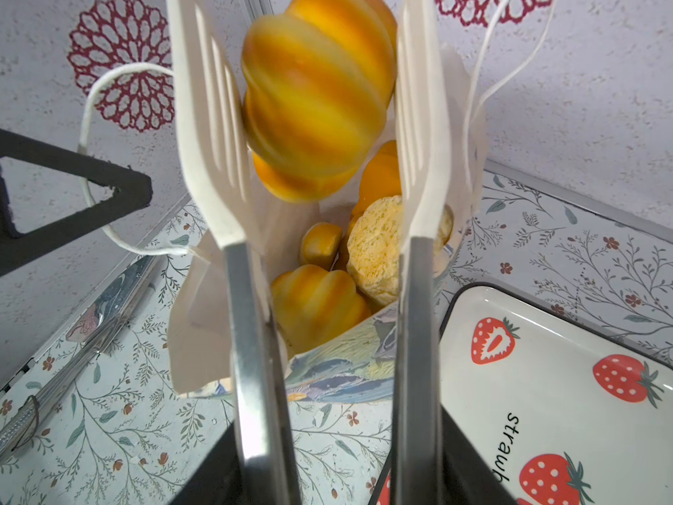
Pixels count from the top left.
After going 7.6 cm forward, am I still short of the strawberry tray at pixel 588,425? Yes
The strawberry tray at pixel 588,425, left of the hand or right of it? Right
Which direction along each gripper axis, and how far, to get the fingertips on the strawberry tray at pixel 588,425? 26.4 cm right, 22.2 cm down and 14.0 cm forward
